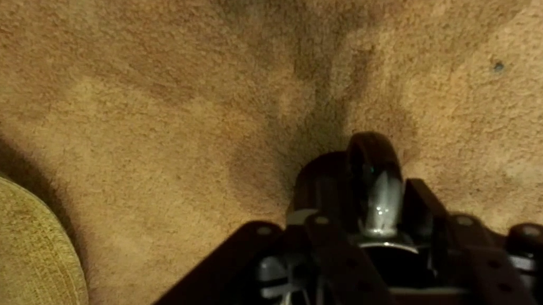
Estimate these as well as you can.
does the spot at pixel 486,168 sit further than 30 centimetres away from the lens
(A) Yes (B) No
(B) No
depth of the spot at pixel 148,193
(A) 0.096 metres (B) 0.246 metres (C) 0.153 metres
(B) 0.246 metres
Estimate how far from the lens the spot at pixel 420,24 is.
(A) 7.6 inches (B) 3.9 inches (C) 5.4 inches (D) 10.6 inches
(A) 7.6 inches
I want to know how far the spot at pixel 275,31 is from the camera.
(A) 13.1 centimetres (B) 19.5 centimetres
(B) 19.5 centimetres
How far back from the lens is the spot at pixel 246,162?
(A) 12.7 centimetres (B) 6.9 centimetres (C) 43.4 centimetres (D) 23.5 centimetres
(D) 23.5 centimetres
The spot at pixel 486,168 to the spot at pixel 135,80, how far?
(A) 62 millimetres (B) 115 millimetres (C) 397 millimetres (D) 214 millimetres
(D) 214 millimetres
